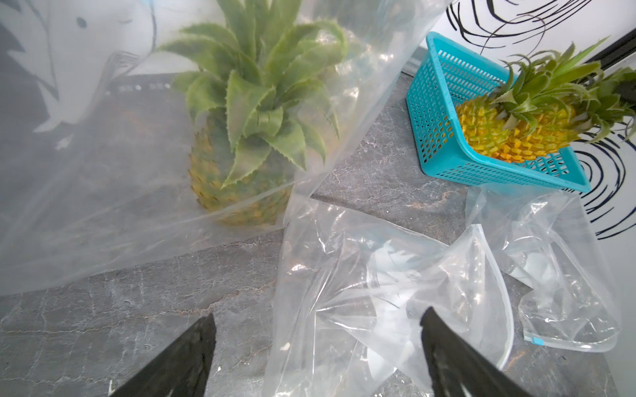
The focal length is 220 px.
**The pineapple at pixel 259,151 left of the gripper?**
Yes.

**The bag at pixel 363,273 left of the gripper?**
No.

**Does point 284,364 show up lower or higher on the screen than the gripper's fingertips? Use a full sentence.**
Point 284,364 is lower in the 2D image.

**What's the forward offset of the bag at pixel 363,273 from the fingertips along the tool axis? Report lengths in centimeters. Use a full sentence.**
In the gripper's forward direction, the gap from the tips to the bag at pixel 363,273 measures 16.3 centimeters.

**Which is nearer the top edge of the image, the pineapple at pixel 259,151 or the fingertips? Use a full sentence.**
The pineapple at pixel 259,151 is closer to the top edge than the fingertips.

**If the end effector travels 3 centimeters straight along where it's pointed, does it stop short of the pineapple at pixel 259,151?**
Yes.

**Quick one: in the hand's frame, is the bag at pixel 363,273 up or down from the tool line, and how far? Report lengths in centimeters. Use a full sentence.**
The up/down move of the end effector in its own frame that lines it up with the bag at pixel 363,273 is 13.0 centimeters down.

